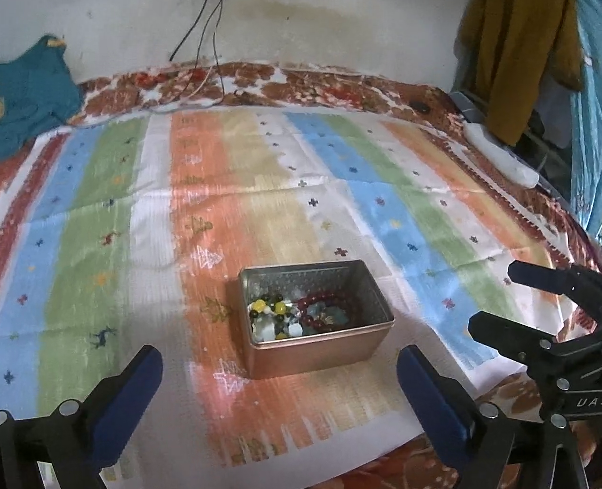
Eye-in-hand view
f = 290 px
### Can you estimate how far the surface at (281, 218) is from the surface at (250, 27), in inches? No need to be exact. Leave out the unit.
36

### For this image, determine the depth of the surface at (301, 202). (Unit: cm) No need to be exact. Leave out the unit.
49

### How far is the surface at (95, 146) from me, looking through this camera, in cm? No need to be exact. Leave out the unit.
53

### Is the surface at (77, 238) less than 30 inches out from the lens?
yes

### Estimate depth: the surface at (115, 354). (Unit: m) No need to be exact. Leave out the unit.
0.24

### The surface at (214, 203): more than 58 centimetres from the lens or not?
no

